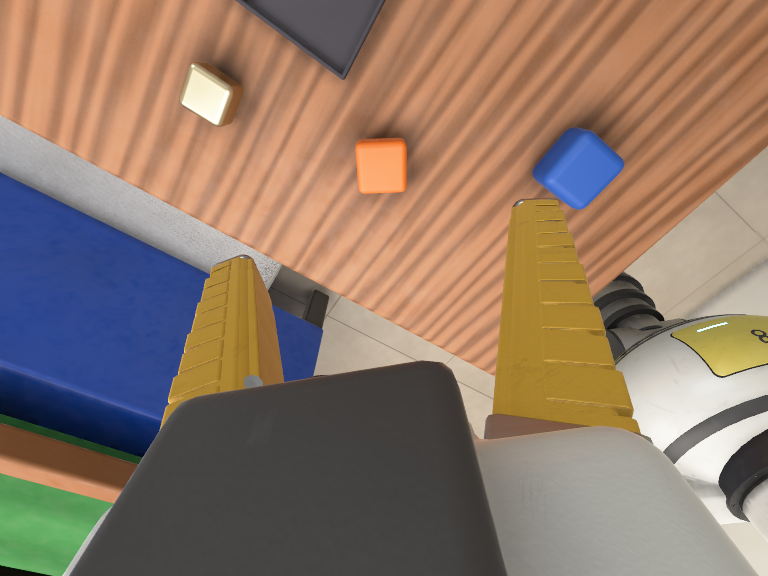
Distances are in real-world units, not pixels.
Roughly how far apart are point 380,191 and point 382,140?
48 mm

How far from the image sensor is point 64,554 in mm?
781

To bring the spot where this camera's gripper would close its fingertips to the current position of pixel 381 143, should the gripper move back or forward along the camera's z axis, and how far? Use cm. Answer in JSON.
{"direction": "forward", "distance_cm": 16.0}

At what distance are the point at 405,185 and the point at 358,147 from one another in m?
0.059

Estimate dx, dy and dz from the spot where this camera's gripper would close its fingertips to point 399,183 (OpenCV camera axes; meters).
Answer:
(0.016, -0.089, 0.178)

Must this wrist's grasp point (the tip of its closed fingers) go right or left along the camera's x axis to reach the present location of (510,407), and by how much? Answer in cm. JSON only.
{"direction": "right", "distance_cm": 2.5}

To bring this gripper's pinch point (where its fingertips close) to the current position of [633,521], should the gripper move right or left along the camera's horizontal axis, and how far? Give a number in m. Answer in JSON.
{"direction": "right", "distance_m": 0.028}

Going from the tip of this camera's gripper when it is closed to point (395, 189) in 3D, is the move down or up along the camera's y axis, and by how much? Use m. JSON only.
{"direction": "up", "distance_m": 0.084}

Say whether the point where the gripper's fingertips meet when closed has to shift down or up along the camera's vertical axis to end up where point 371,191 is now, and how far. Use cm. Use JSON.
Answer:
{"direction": "up", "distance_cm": 8.2}

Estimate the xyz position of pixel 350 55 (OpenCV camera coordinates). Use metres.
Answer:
(-0.030, -0.211, 0.312)

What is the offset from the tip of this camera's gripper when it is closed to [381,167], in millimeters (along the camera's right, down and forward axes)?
(-2, -102, 169)

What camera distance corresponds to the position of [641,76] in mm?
326

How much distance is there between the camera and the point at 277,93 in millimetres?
330

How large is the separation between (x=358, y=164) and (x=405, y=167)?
47mm

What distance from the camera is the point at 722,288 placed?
4.591ft

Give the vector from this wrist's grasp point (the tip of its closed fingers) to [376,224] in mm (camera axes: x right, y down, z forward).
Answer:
(-8, -57, 232)

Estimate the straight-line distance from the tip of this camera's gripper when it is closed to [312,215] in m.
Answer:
0.248

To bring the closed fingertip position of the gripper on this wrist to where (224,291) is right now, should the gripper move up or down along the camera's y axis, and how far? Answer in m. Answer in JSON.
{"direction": "down", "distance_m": 0.018}

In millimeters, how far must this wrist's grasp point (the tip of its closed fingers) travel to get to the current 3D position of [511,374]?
105

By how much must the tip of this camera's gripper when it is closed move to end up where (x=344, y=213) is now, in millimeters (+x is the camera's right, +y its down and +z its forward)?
(-45, -68, 224)
